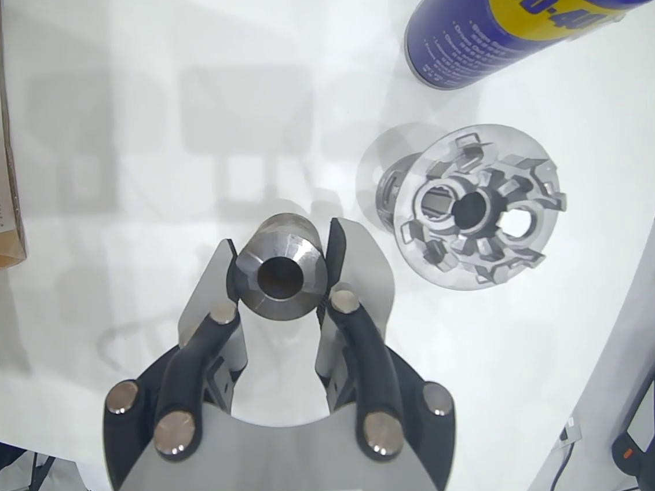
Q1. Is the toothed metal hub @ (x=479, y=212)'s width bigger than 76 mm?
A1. No

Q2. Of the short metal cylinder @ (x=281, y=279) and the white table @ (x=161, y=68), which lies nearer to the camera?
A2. The short metal cylinder

